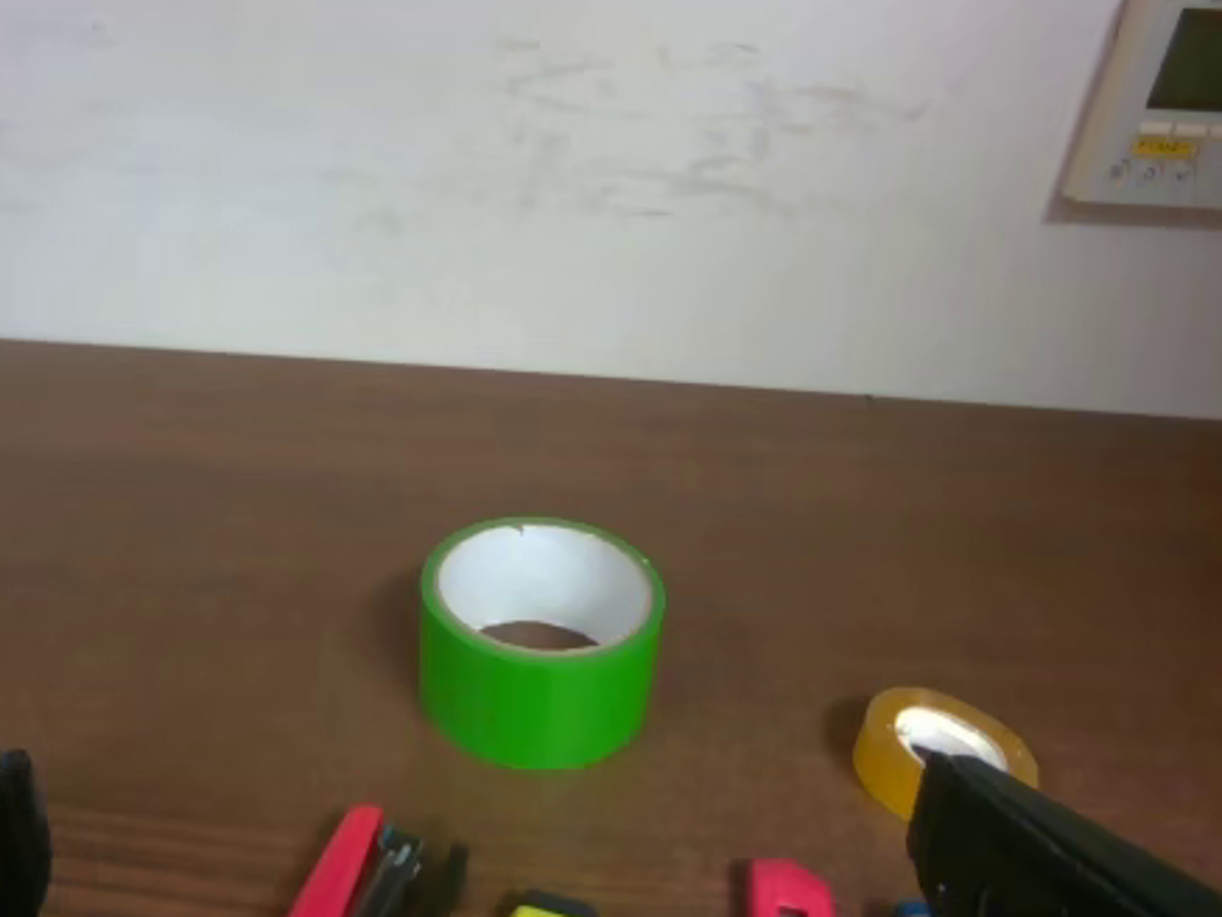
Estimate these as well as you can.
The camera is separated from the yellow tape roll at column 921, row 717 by 0.327 meters.
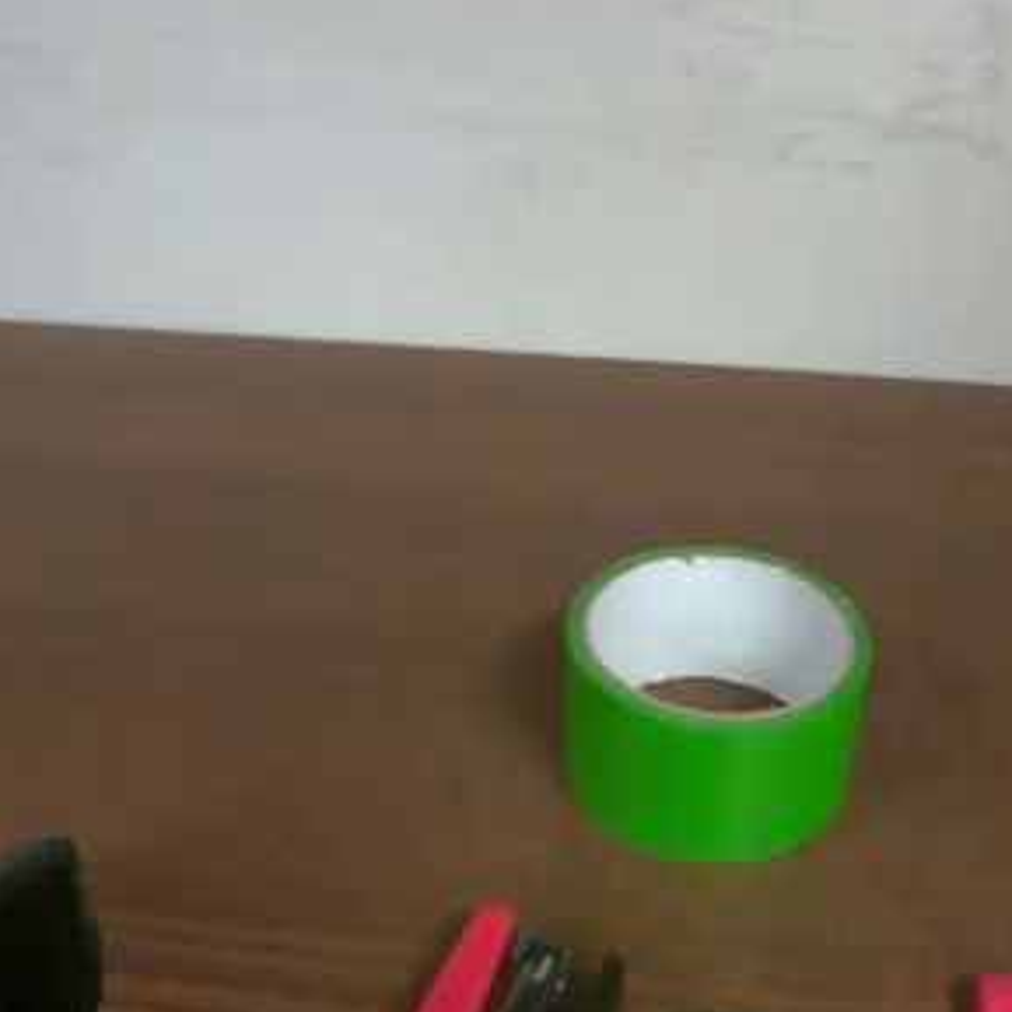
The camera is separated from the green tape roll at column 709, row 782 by 0.303 meters.
